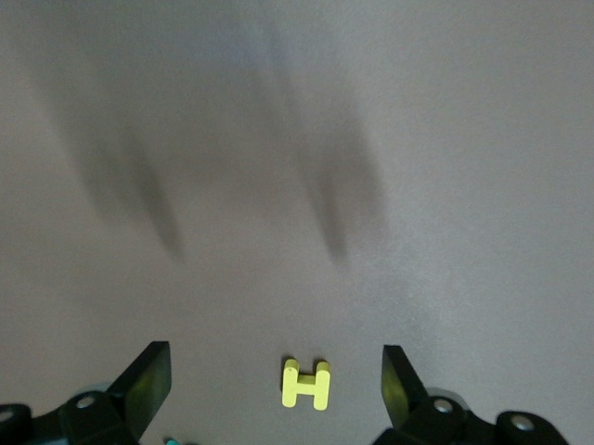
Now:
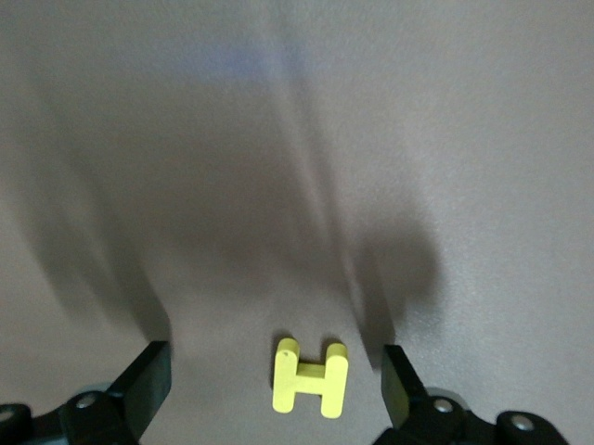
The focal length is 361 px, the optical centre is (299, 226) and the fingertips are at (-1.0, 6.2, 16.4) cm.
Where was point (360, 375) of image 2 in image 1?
[338, 379]
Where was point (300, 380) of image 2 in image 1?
[300, 386]
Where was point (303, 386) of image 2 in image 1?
[301, 389]
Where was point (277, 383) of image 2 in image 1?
[285, 388]
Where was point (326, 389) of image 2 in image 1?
[316, 391]
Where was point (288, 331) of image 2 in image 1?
[291, 354]
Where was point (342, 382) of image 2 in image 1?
[327, 387]
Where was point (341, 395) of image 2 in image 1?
[326, 395]
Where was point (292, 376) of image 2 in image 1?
[295, 384]
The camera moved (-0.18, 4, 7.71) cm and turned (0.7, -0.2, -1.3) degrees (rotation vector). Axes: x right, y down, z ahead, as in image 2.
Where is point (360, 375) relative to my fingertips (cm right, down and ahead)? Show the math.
In image 1: (338, 379)
Lens distortion: small
With the camera's turn undone = (338, 379) rotated by (-0.7, 0.2, 1.3) degrees = (336, 385)
Disparity in x = 336 - 360 = -24 px
Pixels from centre = 336 - 299 = 37 px
Depth = (focal length * move right - pixels from centre * move ahead) / disparity = (361 * (-0.18) - 37 * 7.71) / (-24) = (-64.98 - 285.27) / (-24) = -350.25 / (-24) = 14.6 cm
Right of the camera = (x - centre x) * depth / focal length = (360 - 299) * 14.6 / 361 = 2.5 cm
Down from the camera = (y - centre y) * depth / focal length = (375 - 226) * 14.6 / 361 = 6.0 cm
From the fingertips = (right, down, depth) - fingertips = (2.5, 6.0, 14.6) - (-1.0, 6.2, 16.4) = (3.5, -0.2, -1.8) cm
Would closing now pinch that exact spot? maybe
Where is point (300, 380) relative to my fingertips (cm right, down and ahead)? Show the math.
In image 1: (300, 386)
Lens distortion: small
With the camera's turn undone = (300, 386) rotated by (-0.7, 0.2, 1.3) degrees = (298, 391)
Disparity in y = 391 - 380 = 11 px
Pixels from centre = 391 - 226 = 165 px
Depth = (focal length * move down - pixels from centre * move ahead) / disparity = (361 * 4 - 165 * 7.71) / 11 = (1444 - 1272.15) / 11 = 171.85 / 11 = 15.6 cm
Right of the camera = (x - centre x) * depth / focal length = (300 - 299) * 15.6 / 361 = 0.0 cm
Down from the camera = (y - centre y) * depth / focal length = (380 - 226) * 15.6 / 361 = 6.7 cm
From the fingertips = (right, down, depth) - fingertips = (0.0, 6.7, 15.6) - (-1.0, 6.2, 16.4) = (1.0, 0.5, -0.8) cm
Would closing now pinch that exact spot? yes
